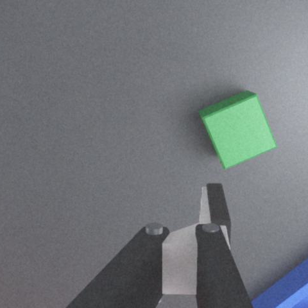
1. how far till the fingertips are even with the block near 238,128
11.2 cm
